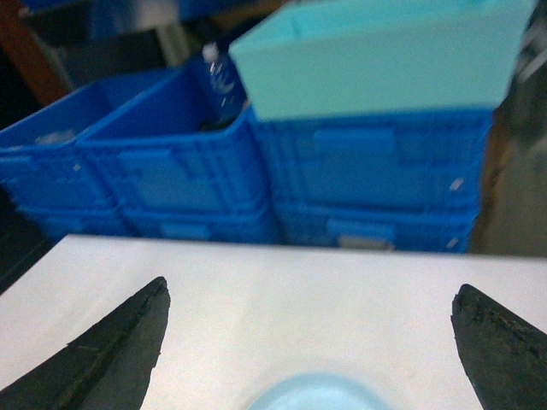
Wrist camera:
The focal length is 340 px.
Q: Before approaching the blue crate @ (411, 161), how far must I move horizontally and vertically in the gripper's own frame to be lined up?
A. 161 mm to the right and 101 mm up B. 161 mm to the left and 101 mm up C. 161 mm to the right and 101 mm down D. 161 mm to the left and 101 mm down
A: C. 161 mm to the right and 101 mm down
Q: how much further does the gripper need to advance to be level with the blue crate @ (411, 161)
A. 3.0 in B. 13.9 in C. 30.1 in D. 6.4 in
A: B. 13.9 in
